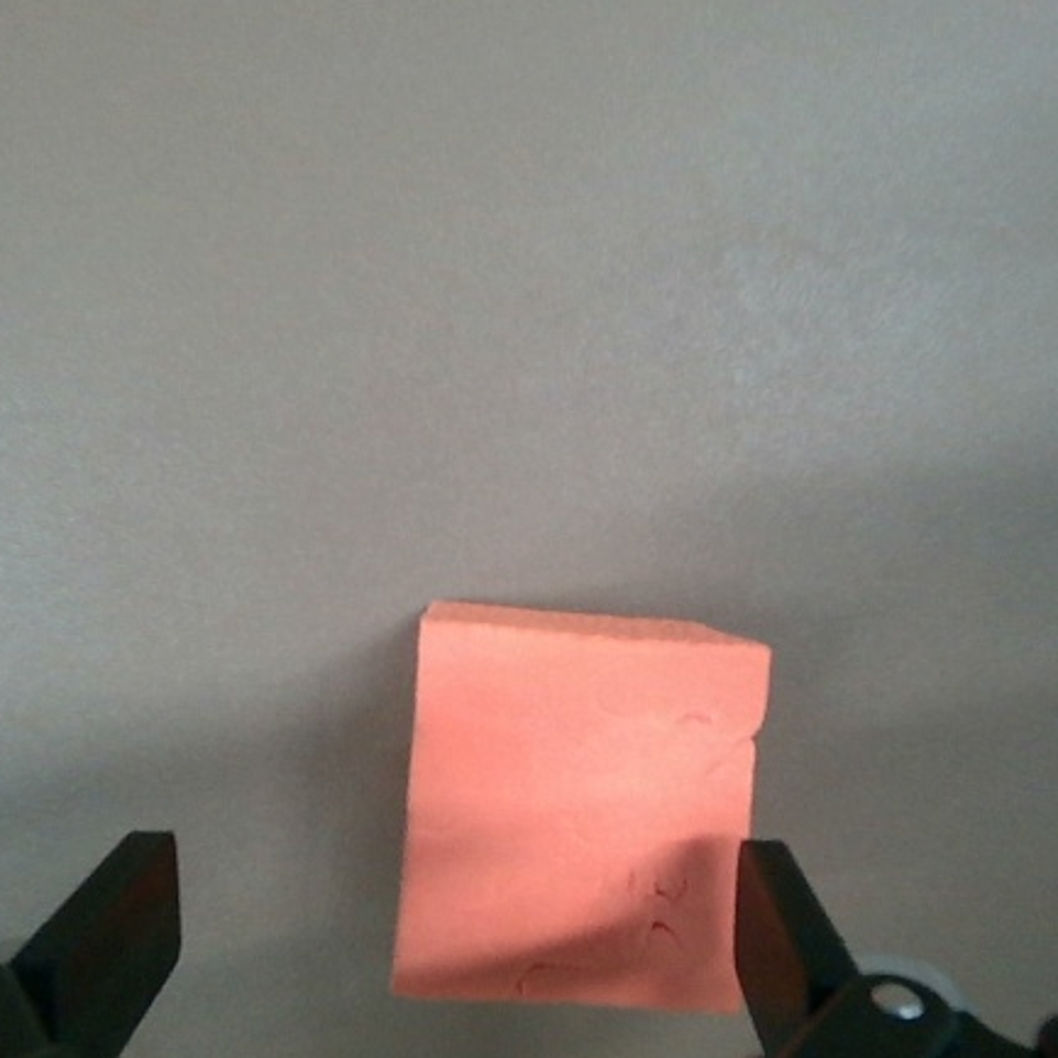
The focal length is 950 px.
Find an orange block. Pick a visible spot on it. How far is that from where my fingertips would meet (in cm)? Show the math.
Where the fingertips would meet: at (458, 893), depth ≈ 16.4 cm
Orange block: at (585, 744), depth ≈ 15.1 cm
Forward = object depth - fingertip depth = 15.1 - 16.4 = -1.3 cm
Right of the fingertips ≈ 2.1 cm
Down from the fingertips ≈ -2.9 cm
Distance = √(forward² + right² + down²) = √((-1.3)² + 2.1² + (-2.9)²) = 3.8 cm
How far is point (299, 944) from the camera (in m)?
0.21
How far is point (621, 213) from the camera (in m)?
0.21
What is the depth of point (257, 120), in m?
0.21
